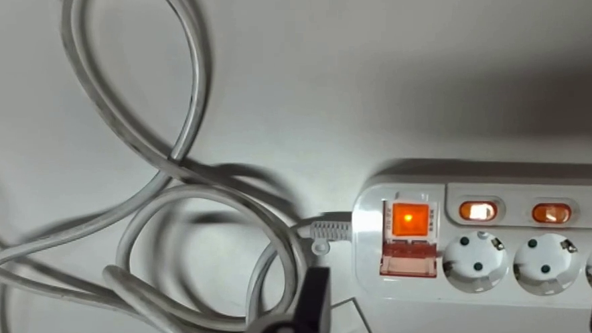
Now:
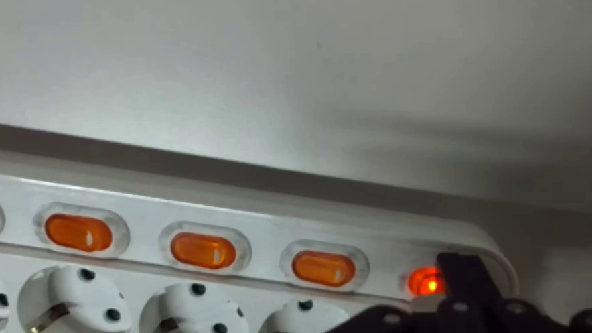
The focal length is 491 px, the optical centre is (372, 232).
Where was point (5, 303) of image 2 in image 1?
[546, 270]
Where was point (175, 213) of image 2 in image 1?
out of view
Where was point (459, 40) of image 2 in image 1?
out of view
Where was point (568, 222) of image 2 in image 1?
out of view
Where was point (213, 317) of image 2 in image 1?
out of view
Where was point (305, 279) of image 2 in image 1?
out of view
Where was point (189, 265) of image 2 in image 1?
out of view
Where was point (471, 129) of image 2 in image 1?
out of view
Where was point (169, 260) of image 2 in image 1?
out of view
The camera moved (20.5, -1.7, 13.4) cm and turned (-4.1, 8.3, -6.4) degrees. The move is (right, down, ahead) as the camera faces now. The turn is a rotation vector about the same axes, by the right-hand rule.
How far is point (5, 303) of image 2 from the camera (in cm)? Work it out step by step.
In image 1: (546, 270)
Lens distortion: small
Corrected for the turn = (546, 270) rotated by (4.1, -8.3, 6.4) degrees = (466, 248)
Shift in x = 466 − 5 = 461 px
Pixels from centre = 466 − 372 = 94 px
Depth = (focal length × move right − pixels from centre × move ahead) / shift = (491 × 20.5 − 94 × 13.4) / 461 = (10065.5 − 1259.6) / 461 = 8805.9 / 461 = 19.1 cm
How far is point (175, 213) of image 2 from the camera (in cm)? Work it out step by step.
In image 1: out of view, so can't triangulate
Depth by eye ≈ 16.7 cm
